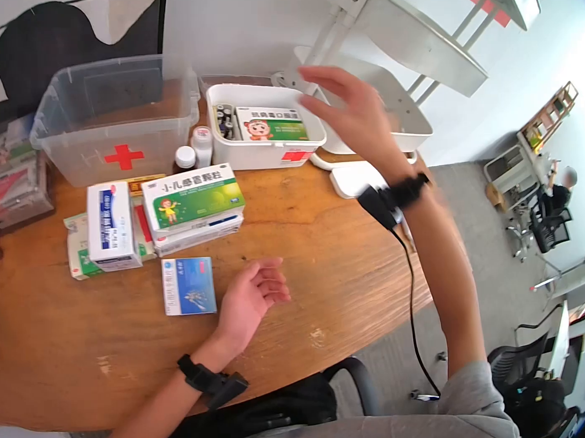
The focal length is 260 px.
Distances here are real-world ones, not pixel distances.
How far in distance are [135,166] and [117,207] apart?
0.445 ft

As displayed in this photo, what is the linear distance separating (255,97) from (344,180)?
0.861 feet

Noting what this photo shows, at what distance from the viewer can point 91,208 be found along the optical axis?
0.252m

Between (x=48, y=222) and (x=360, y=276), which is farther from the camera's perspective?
(x=360, y=276)

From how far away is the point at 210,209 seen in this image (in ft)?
1.135

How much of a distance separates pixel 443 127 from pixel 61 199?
2.018 metres

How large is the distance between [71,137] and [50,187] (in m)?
0.098

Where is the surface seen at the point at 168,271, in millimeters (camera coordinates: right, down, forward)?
(-186, 83, 350)

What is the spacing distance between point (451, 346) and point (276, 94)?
0.564 meters

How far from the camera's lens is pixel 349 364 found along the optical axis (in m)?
0.539

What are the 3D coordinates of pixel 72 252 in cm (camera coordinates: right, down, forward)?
(-32.8, 5.8, 27.7)

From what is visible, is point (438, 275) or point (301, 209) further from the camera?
point (301, 209)

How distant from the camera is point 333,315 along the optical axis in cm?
44.9

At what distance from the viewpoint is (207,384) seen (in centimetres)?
29.0

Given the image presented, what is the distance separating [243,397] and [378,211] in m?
0.350

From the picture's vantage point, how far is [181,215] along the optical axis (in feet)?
1.062

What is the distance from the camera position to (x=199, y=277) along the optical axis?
1.201 ft

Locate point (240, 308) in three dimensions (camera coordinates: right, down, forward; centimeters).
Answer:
(-6.6, 11.9, 32.1)

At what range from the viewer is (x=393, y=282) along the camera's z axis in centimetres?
53.1

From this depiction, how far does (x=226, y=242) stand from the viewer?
42.8cm
